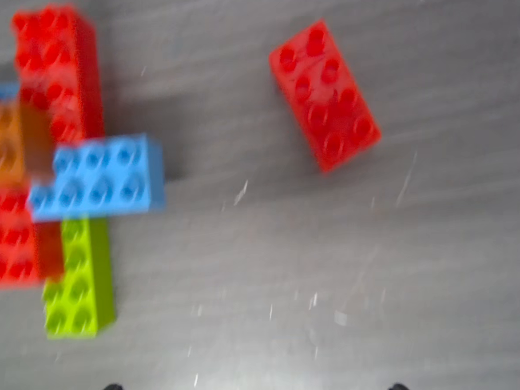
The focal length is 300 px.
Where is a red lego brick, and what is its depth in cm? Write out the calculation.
Location: (309, 69)
Edges: (293, 37), (353, 156)
Apparent size = sqrt((353 - 293)^2 + (156 - 37)^2) = 133 px
True size: about 6.2 cm
Depth = focal length * true size / apparent size = 300 * 6.2 / 133 = 14.0 cm
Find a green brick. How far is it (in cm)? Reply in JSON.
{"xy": [78, 296], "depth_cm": 16.8}
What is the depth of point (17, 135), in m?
0.127
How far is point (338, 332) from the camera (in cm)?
17.0
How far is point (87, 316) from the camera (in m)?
0.169
